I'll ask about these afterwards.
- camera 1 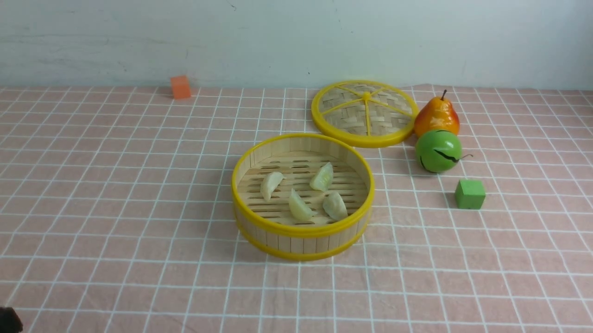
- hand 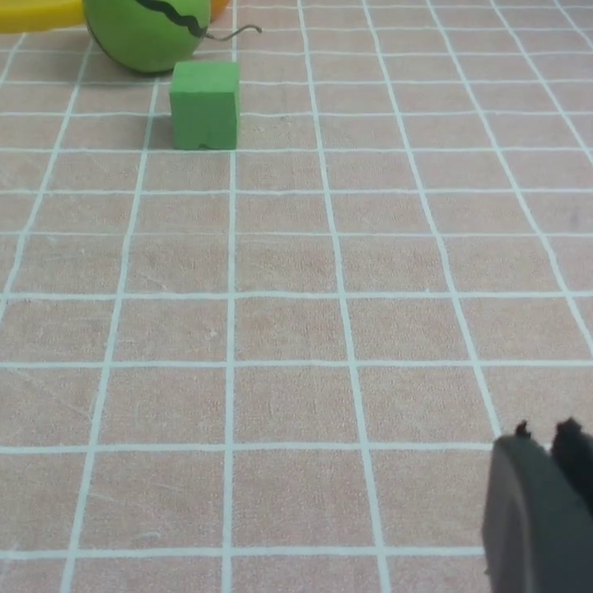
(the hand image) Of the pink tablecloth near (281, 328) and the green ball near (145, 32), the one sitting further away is the green ball.
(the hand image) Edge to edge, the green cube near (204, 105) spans 35 millimetres.
